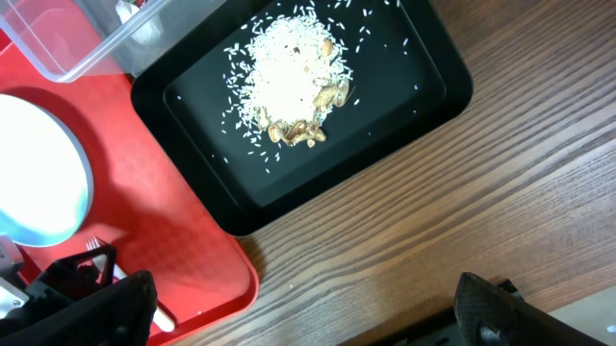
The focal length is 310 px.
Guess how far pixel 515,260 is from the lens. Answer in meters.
0.330 metres
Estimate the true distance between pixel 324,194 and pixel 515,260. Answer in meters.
0.215 metres
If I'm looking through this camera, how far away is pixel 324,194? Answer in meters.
0.338 metres
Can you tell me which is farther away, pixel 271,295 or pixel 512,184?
Pixel 271,295
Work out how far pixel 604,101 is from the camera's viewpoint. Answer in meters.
0.278 metres
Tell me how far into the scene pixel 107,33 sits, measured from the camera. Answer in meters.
0.314 metres
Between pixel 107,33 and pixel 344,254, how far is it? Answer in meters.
0.342 metres
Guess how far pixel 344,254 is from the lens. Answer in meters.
0.354 metres
